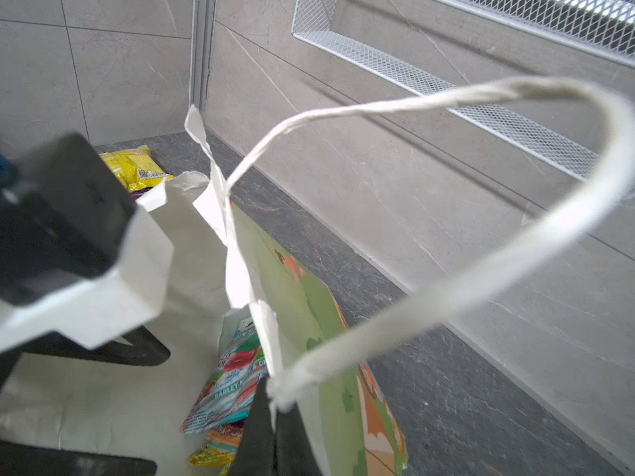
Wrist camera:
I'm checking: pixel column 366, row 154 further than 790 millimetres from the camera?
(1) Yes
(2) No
2

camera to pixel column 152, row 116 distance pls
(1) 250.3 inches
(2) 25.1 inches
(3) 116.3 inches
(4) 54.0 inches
2

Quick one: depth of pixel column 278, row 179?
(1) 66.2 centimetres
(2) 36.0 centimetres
1

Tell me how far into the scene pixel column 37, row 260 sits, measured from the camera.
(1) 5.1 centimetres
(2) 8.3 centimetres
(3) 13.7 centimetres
1

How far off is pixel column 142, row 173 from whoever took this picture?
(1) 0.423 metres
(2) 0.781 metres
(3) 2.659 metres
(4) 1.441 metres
1

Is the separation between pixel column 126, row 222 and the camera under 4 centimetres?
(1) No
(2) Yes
1

